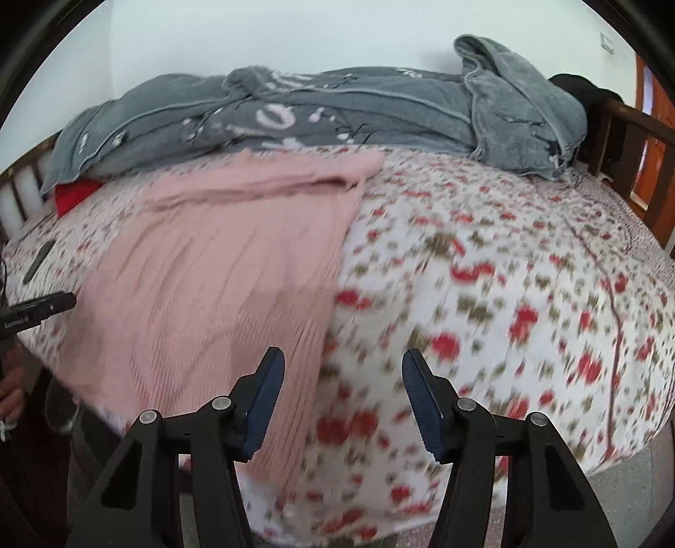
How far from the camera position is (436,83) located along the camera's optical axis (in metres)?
0.44

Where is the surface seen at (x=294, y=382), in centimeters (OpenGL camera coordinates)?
(-2.9, -5.8, -15.0)

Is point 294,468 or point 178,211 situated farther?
point 178,211

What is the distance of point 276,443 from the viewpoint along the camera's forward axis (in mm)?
130

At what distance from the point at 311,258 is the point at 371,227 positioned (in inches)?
2.59

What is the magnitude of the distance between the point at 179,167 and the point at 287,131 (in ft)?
1.04

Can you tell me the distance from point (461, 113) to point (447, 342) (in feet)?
1.74

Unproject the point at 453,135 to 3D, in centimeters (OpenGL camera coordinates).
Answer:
(24.3, 33.3, -46.5)

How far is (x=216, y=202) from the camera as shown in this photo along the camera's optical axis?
306mm

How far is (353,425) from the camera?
0.466 ft

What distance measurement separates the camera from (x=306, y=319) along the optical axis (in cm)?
17.3

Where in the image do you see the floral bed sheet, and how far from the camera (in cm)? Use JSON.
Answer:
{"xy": [506, 270], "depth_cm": 18.5}

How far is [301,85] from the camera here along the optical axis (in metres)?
0.54

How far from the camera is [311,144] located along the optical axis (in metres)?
0.51

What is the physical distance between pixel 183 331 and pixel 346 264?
140 millimetres

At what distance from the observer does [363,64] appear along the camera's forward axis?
61.4 centimetres

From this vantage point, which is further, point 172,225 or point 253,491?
point 172,225
